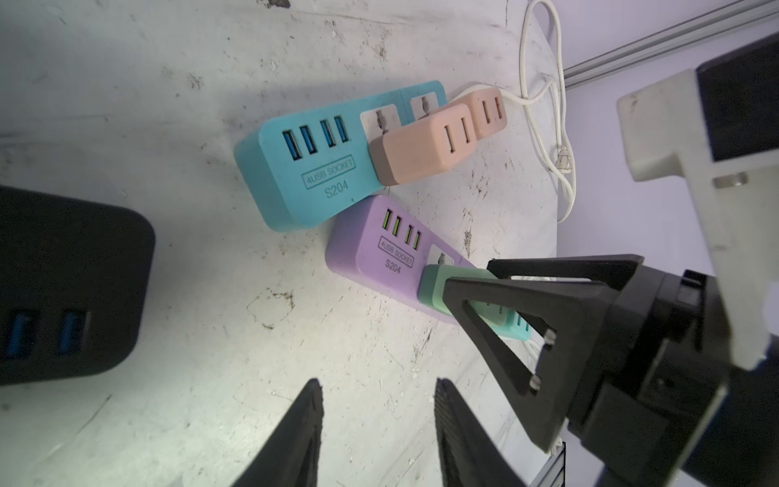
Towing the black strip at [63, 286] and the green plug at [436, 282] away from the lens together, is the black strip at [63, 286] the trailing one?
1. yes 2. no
1
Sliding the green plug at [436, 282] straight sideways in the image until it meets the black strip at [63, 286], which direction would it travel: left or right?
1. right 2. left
2
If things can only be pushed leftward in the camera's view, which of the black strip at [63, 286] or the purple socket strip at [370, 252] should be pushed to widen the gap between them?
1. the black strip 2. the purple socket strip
1
